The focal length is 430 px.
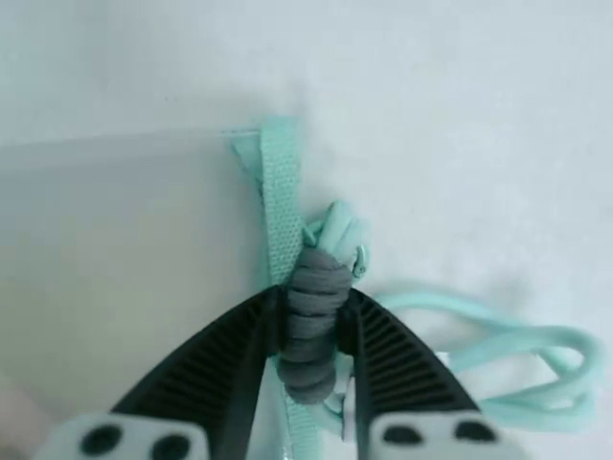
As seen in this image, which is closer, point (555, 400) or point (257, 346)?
point (257, 346)

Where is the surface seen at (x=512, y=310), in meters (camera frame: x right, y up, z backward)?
(0.070, -0.028, -0.154)

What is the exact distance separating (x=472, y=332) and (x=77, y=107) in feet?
0.51

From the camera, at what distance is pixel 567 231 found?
0.488 feet

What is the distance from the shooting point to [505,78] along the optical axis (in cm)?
13.8

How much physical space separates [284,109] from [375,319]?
71mm

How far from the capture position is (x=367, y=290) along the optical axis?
0.15 meters

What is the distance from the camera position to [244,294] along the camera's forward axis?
0.494 feet

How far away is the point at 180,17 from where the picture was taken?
13.2 cm

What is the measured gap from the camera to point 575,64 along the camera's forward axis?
5.42 inches

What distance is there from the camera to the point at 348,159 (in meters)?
0.14

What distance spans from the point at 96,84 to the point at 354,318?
106mm

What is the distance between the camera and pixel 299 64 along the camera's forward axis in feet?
0.45

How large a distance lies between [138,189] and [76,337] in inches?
2.29

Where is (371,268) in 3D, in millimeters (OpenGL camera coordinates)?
(19, -13, -151)

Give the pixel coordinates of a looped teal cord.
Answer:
(510,341)

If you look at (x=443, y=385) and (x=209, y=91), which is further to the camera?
(x=209, y=91)
